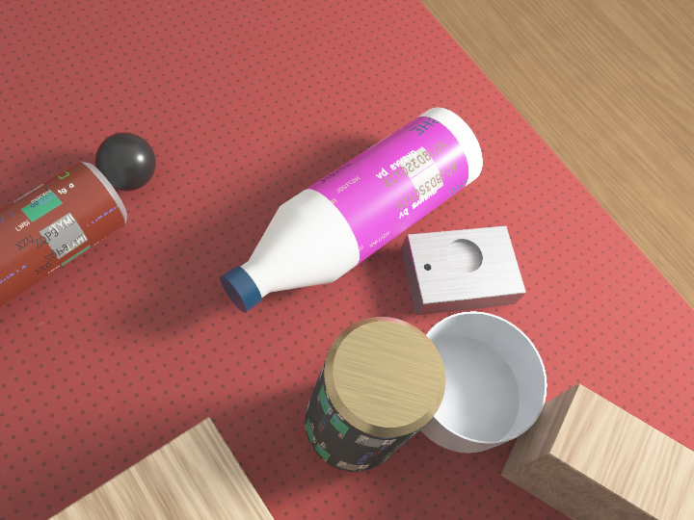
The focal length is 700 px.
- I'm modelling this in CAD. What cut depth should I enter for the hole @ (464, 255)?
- 0.6 centimetres.
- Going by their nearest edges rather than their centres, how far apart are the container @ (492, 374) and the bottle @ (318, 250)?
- 7.0 centimetres.
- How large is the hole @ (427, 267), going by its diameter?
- 0.6 centimetres.
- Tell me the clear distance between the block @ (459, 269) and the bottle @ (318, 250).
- 0.4 centimetres.
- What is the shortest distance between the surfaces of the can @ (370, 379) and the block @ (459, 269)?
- 6.1 centimetres.
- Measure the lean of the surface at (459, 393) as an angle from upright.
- 90°.
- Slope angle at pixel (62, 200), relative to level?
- 8°.
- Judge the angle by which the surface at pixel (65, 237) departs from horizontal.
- 55°.
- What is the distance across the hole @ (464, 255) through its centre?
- 2.8 centimetres.
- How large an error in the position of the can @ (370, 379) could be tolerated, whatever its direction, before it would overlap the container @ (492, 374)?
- 0.6 centimetres.
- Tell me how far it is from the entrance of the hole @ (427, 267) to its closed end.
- 0.7 centimetres.
